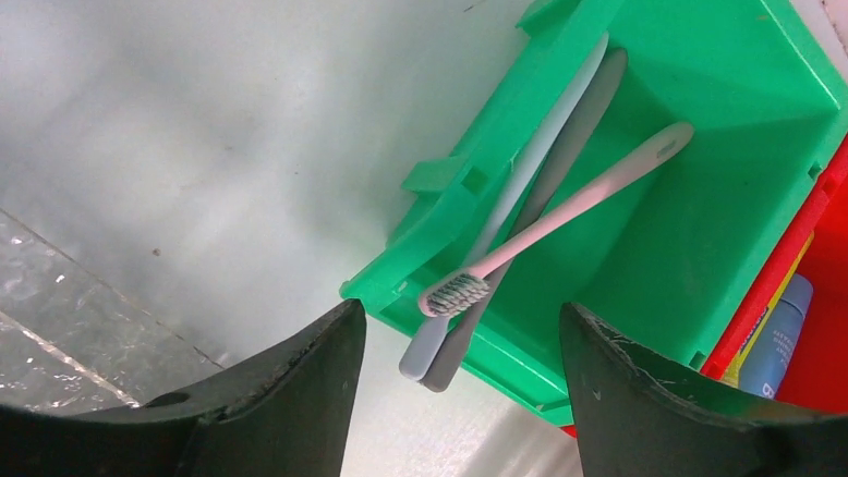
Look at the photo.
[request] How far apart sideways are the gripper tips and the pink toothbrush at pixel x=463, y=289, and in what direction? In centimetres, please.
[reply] right 0.1 cm
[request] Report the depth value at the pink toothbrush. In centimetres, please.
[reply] around 15.7 cm
